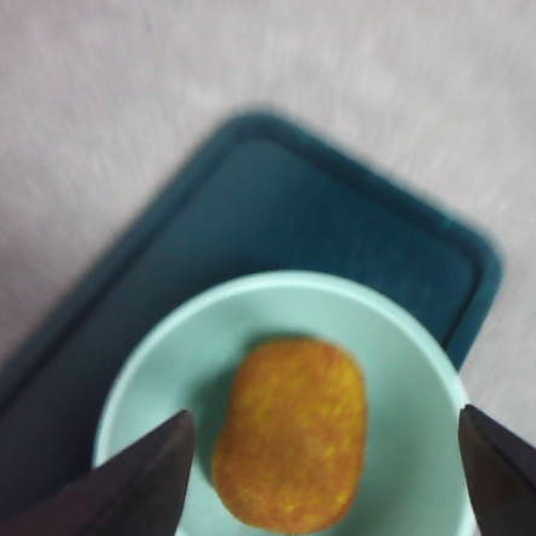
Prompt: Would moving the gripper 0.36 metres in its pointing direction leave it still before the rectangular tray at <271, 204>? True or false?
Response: False.

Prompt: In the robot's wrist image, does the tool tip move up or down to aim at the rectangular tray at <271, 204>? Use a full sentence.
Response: Shift up, then it points at the rectangular tray at <271, 204>.

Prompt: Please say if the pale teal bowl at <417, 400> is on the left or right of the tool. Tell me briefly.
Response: Right, no doubt.

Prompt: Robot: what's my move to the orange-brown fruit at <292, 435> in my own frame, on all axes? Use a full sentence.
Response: The fingertips need to go 0.014 metres to the left, 0.042 metres down and 0.055 metres forward.

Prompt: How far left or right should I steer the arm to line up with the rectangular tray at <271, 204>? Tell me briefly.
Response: Maybe 0.030 metres to the left.

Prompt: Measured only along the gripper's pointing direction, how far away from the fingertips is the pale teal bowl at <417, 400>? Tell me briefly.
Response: 0.078 metres more.

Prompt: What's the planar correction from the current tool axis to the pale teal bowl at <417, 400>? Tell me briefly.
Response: You'd move 0.033 metres to the right and 0.042 metres down.

